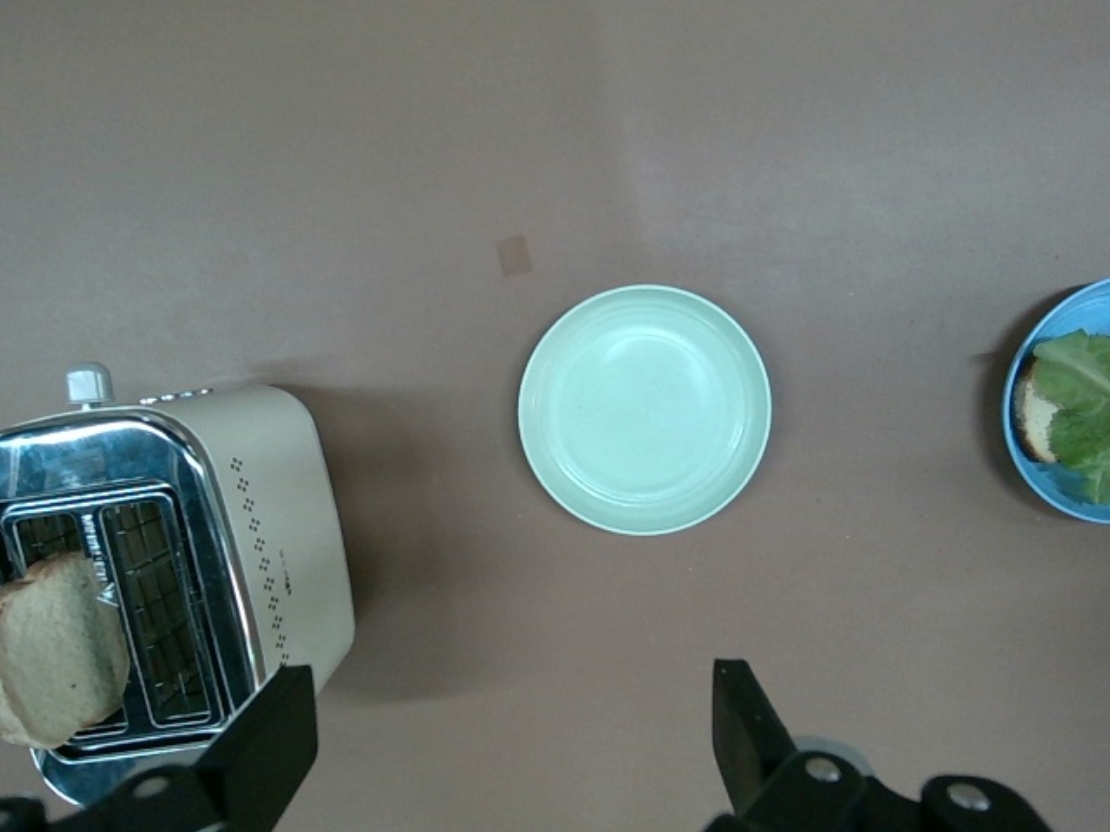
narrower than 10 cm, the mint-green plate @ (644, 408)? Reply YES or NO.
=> NO
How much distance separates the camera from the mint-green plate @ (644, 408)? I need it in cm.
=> 54.6 cm
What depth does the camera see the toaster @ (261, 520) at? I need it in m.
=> 0.427 m
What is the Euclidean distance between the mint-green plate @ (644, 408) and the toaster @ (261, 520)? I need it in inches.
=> 11.6 in
